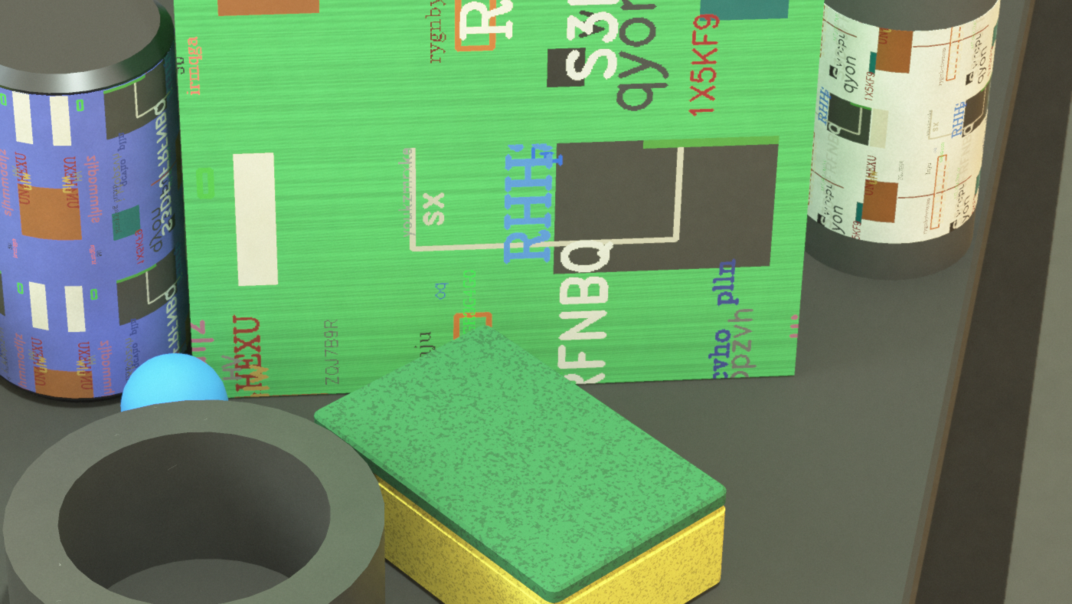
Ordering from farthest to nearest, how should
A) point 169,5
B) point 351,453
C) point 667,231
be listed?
point 169,5 → point 667,231 → point 351,453

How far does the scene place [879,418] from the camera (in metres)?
1.060

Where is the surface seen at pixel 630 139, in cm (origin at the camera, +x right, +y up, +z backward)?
(2.9, 4.9, -101.7)

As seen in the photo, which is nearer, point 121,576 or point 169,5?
point 121,576

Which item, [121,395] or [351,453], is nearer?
[351,453]

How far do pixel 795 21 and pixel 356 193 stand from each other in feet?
0.468

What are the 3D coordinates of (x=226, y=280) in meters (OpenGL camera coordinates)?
(-0.095, 0.006, -1.035)

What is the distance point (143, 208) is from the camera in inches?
40.27

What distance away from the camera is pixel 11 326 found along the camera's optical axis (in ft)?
3.426

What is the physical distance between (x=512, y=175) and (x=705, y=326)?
8.6 centimetres

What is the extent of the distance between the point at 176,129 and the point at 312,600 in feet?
0.601

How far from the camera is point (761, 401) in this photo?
1066mm

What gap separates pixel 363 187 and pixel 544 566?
143 millimetres

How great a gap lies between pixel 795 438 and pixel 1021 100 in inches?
31.49

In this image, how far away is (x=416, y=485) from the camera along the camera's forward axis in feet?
3.189

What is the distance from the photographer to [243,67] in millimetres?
990

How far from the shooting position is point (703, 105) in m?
1.012

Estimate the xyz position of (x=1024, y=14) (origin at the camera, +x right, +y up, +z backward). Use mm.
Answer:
(183, 107, -1261)

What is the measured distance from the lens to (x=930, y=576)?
2020 millimetres

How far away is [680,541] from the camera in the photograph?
96.8cm

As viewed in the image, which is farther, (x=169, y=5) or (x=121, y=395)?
(x=169, y=5)

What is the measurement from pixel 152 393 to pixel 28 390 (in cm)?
5.9

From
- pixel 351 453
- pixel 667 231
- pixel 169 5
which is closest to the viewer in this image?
pixel 351 453
